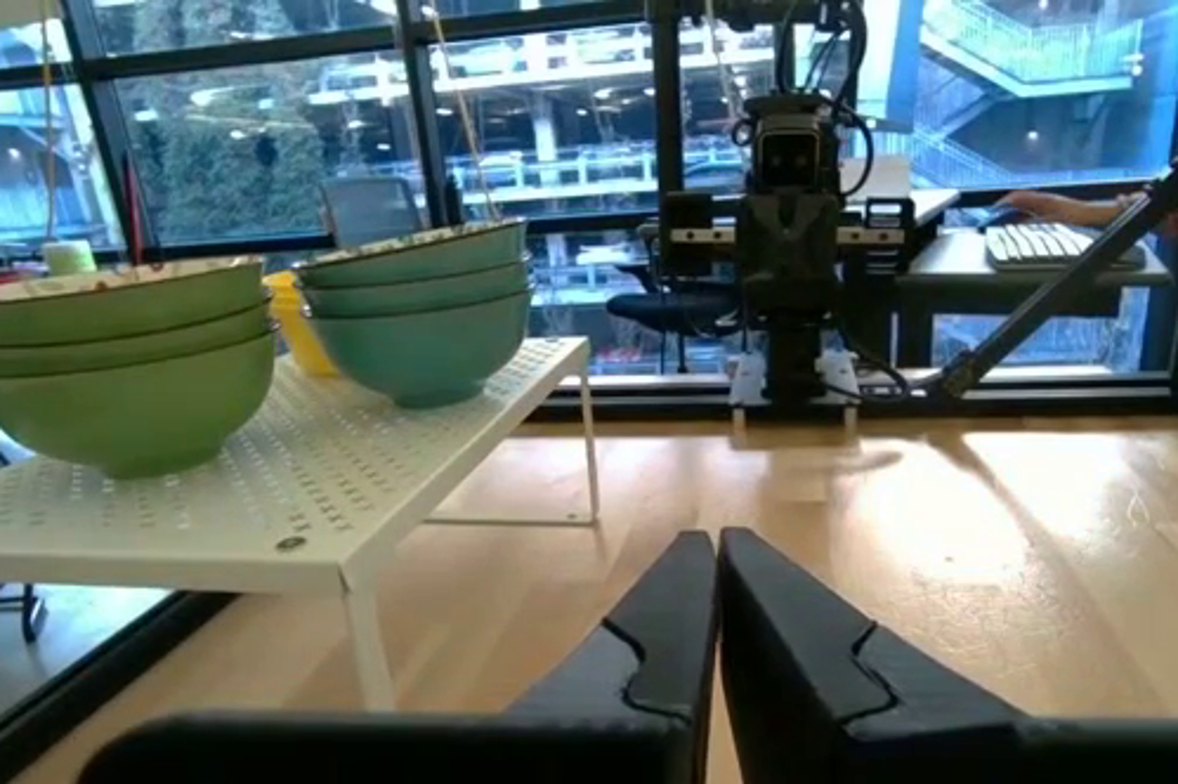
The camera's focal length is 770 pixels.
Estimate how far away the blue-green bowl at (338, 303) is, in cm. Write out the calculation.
Real size ≈ 10.2 cm
Edges: (309, 304), (527, 280)
Size in the image = √((527 − 309)² + (304 − 280)²) = 219 px
Distance = focal length × real size ÷ size in the image = 770 × 10.2 ÷ 219 = 35.9 cm
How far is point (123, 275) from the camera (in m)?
0.363
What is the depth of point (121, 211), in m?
3.593
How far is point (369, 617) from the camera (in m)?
0.253
